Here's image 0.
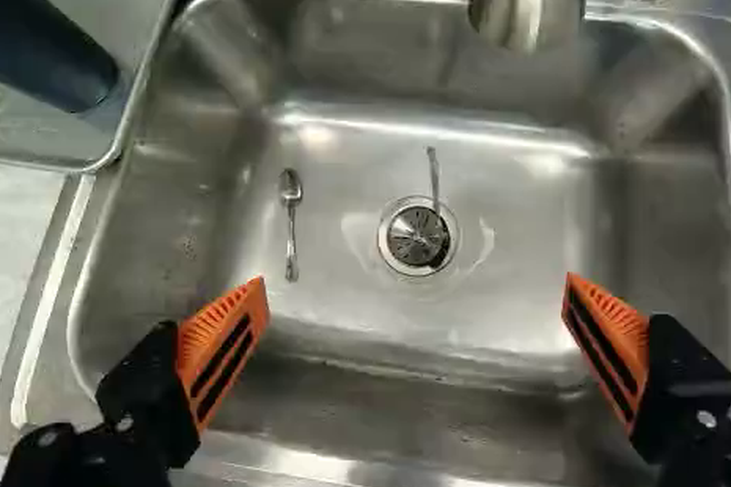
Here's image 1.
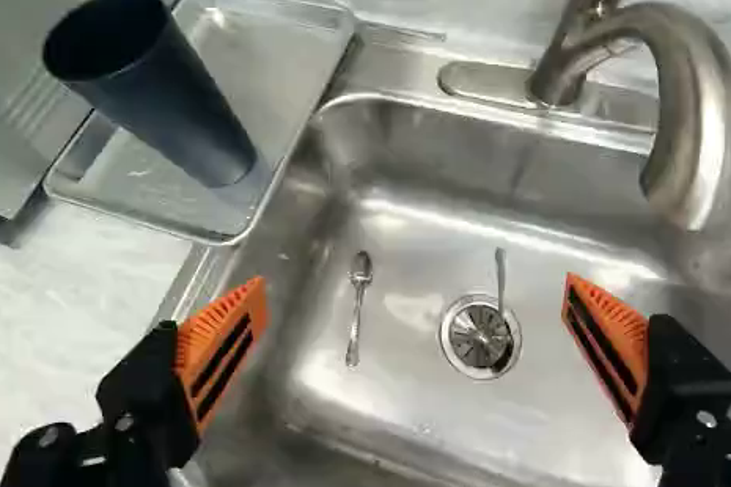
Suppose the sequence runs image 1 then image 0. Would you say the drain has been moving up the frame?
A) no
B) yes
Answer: B
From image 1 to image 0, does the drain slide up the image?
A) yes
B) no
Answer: A
